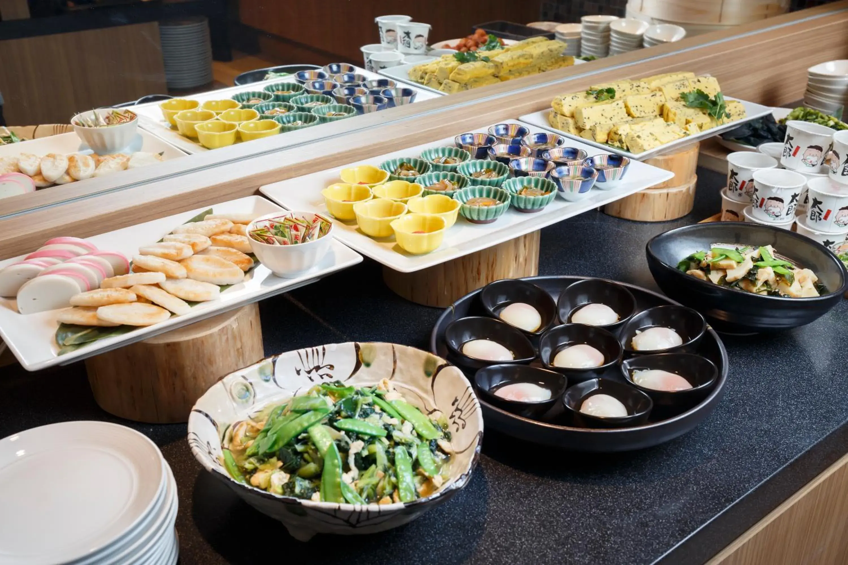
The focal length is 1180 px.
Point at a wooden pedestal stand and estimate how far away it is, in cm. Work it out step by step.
Pixel: (174, 366)
Edge pixels: (96, 400), (260, 328)
Apparent size = sqrt((260 - 96)^2 + (400 - 328)^2) = 179 px
Actual size ≈ 19.0 cm
Depth = focal length * actual size / apparent size = 1180 * 19.0 / 179 = 125.3 cm
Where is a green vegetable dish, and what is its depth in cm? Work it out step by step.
Pixel: (341, 446)
Edge pixels: (224, 445), (449, 446)
Apparent size = sqrt((449 - 224)^2 + (446 - 445)^2) = 225 px
Actual size ≈ 21.4 cm
Depth = focal length * actual size / apparent size = 1180 * 21.4 / 225 = 112.2 cm
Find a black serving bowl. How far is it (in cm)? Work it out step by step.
Pixel: (680, 367)
Edge pixels: (622, 369), (714, 382)
Apparent size = sqrt((714 - 622)^2 + (382 - 369)^2) = 93 px
Actual size ≈ 10.1 cm
Depth = focal length * actual size / apparent size = 1180 * 10.1 / 93 = 128.2 cm
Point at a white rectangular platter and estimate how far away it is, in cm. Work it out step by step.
Pixel: (460, 231)
Edge pixels: (270, 197), (670, 177)
Apparent size = sqrt((670 - 270)^2 + (197 - 177)^2) = 400 px
Actual size ≈ 48.1 cm
Depth = focal length * actual size / apparent size = 1180 * 48.1 / 400 = 141.9 cm
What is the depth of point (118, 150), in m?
1.47
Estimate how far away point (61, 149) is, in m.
1.42
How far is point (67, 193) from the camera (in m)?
1.38
